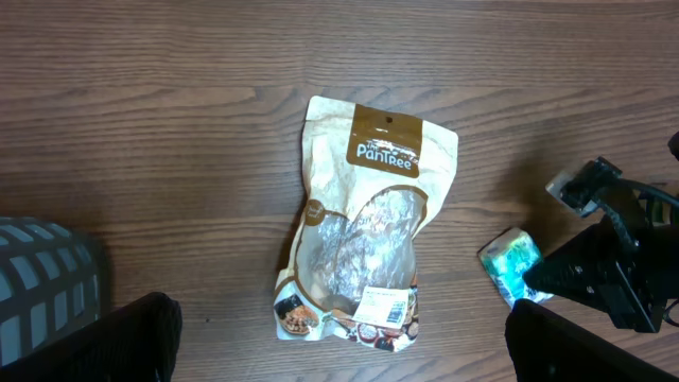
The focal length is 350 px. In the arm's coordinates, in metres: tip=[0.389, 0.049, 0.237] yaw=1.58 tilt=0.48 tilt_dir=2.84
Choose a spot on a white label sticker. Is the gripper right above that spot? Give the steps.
White label sticker: at (383, 307)
Where the gripper would land: (302, 228)
Offset right in the image ≈ 0.071 m
Offset up in the image ≈ -0.070 m
Image right, in the arm's axes = (cos(yaw), sin(yaw)) = (cos(1.58), sin(1.58)) = (-0.009, 1.000)
Image up, in the arm's axes = (-sin(yaw), cos(yaw)) = (-1.000, -0.009)
Move = offset right · image right + offset up · image up = 0.071 · (-0.009, 1.000) + (-0.070) · (-1.000, -0.009) = (0.069, 0.072) m
New position = tip + move = (0.389, 0.049) + (0.069, 0.072) = (0.458, 0.121) m
Length of the move = √(0.069² + 0.072²) = 0.100 m
Lined up (within 0.02 m)? 0.100 ≥ 0.02, so no
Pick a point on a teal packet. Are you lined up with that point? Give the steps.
Teal packet: at (510, 254)
Where the gripper would land: (302, 228)
Offset right in the image ≈ 0.209 m
Offset up in the image ≈ -0.028 m
Image right, in the arm's axes = (cos(yaw), sin(yaw)) = (cos(1.58), sin(1.58)) = (-0.009, 1.000)
Image up, in the arm's axes = (-sin(yaw), cos(yaw)) = (-1.000, -0.009)
Move = offset right · image right + offset up · image up = 0.209 · (-0.009, 1.000) + (-0.028) · (-1.000, -0.009) = (0.026, 0.209) m
New position = tip + move = (0.389, 0.049) + (0.026, 0.209) = (0.415, 0.258) m
Length of the move = √(0.026² + 0.209²) = 0.211 m
Lined up (within 0.02 m)? 0.211 ≥ 0.02, so no
